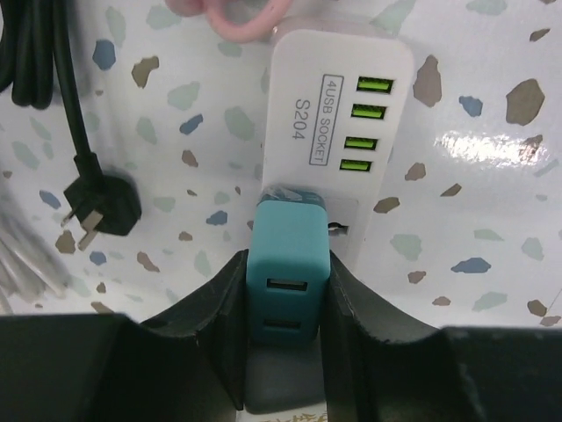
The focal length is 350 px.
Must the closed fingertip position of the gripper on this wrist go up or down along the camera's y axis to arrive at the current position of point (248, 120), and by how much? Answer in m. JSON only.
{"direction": "up", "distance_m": 0.066}

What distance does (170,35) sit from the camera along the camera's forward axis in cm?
16.0

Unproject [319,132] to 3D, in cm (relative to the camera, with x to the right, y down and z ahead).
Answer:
(1.1, -3.0, 12.5)

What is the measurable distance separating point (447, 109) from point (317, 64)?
0.07 m

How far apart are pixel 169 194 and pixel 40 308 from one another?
197 mm

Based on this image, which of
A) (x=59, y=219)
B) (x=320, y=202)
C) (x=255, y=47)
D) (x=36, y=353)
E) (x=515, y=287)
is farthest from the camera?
(x=59, y=219)

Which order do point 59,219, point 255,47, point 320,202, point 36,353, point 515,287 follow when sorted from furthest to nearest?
point 59,219 → point 515,287 → point 255,47 → point 320,202 → point 36,353

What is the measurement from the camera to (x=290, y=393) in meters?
0.11

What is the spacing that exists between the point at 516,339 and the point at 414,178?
0.487 feet

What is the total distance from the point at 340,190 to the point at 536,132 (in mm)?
93

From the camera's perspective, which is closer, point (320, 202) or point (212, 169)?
point (320, 202)

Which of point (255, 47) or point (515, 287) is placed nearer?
point (255, 47)

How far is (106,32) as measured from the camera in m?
0.17

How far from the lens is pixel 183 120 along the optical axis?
18.1 centimetres

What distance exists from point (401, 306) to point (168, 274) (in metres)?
0.16

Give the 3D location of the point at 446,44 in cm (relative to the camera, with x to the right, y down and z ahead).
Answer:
(6.5, -7.0, 14.0)

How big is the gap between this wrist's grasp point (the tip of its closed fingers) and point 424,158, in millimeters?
83

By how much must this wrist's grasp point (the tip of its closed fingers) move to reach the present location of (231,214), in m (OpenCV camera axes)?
(-0.032, -0.019, 0.057)

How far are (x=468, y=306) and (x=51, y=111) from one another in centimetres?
26.9

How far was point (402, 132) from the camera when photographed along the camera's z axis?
16.2 cm

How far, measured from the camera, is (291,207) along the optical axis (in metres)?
0.12

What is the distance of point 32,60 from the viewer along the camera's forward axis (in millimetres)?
158

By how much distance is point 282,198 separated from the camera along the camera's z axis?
132 mm

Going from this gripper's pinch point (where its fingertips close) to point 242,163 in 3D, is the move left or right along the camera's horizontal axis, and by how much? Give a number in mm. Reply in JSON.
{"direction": "left", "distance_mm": 23}

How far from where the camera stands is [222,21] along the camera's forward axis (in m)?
0.13

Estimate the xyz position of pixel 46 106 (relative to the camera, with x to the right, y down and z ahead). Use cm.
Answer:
(-12.3, -5.5, 17.3)

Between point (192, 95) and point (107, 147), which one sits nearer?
point (192, 95)
